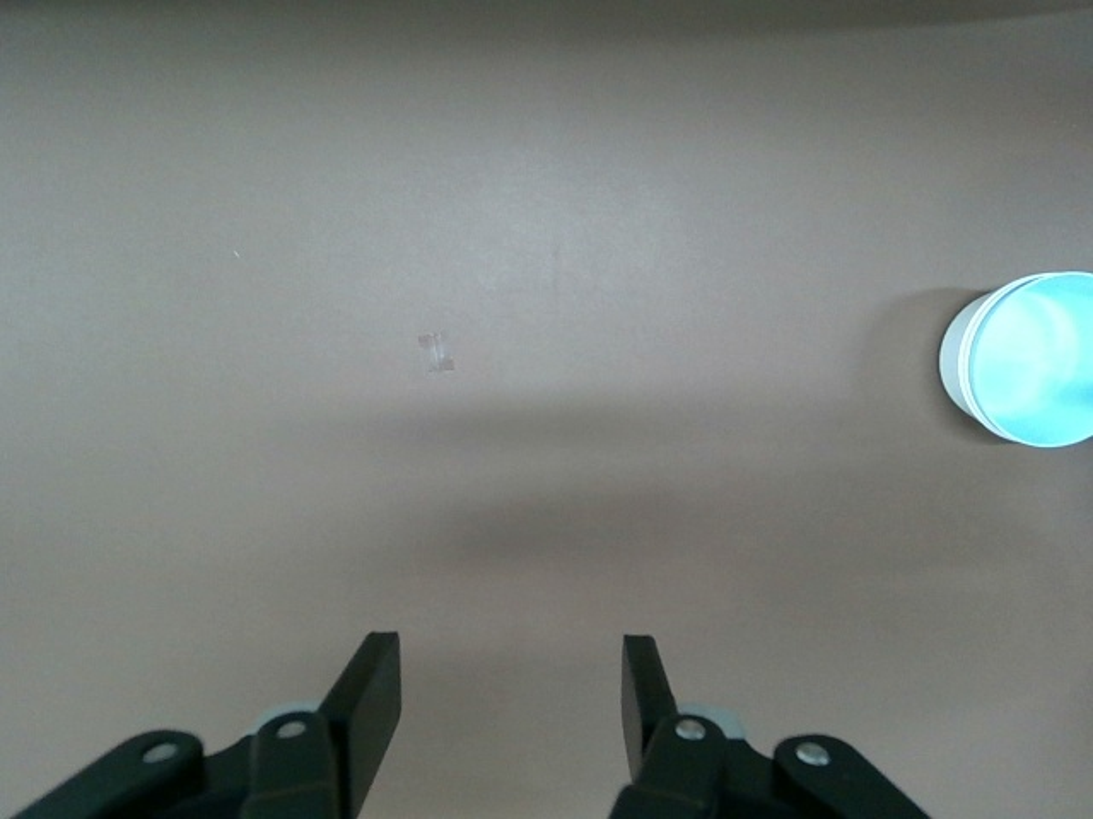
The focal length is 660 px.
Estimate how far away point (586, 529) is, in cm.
51.2
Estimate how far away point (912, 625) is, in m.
0.53
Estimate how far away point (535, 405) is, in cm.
49.9
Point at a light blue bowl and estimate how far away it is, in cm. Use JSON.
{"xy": [1027, 367], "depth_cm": 49.2}
